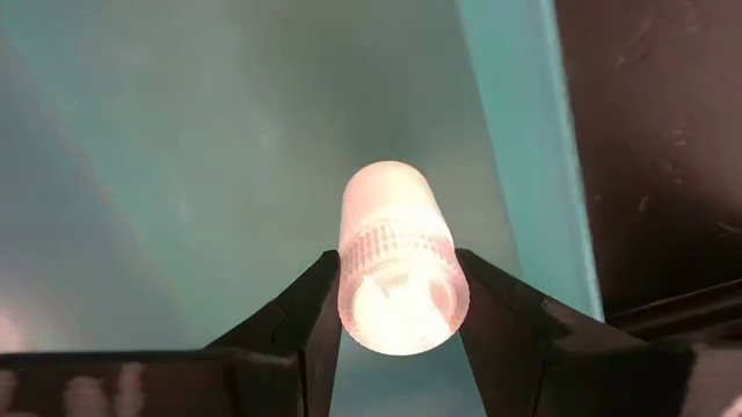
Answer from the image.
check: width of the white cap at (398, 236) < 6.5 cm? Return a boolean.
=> True
